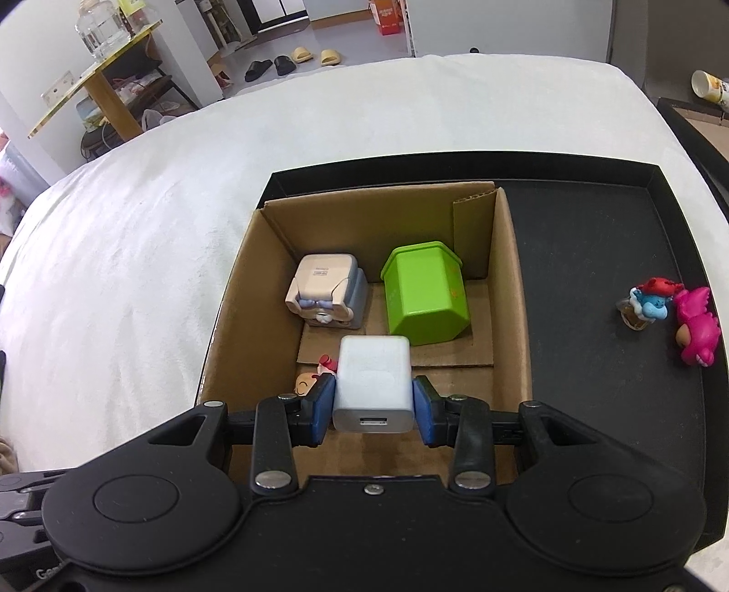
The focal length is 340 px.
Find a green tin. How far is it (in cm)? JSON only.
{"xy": [424, 296], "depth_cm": 19.5}
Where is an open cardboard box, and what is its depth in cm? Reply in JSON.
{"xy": [378, 219], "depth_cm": 20.1}
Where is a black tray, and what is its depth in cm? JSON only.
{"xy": [592, 228], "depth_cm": 25.1}
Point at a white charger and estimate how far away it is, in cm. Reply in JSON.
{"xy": [374, 387], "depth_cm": 12.7}
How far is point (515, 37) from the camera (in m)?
1.012
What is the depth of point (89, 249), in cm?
43.6
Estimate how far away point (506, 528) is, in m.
0.044
